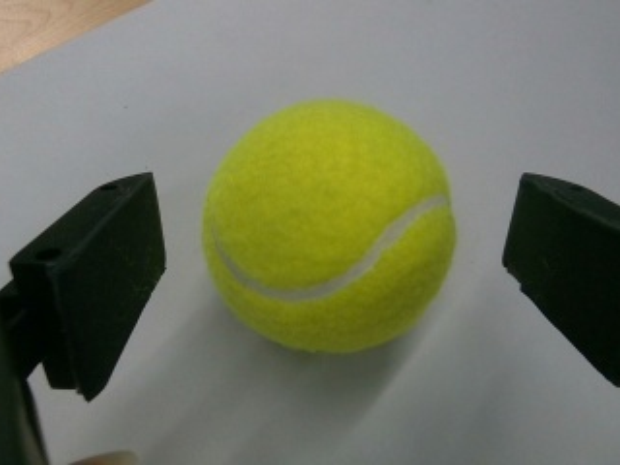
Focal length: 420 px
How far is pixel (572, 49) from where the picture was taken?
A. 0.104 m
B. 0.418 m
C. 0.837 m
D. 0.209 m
D. 0.209 m

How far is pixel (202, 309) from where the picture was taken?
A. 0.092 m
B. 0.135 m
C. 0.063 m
B. 0.135 m

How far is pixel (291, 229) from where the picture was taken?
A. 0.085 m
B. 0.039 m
A. 0.085 m

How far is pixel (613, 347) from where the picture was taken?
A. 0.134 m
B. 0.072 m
B. 0.072 m

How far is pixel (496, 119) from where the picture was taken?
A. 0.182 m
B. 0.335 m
A. 0.182 m

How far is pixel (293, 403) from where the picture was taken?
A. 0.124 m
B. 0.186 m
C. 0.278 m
A. 0.124 m

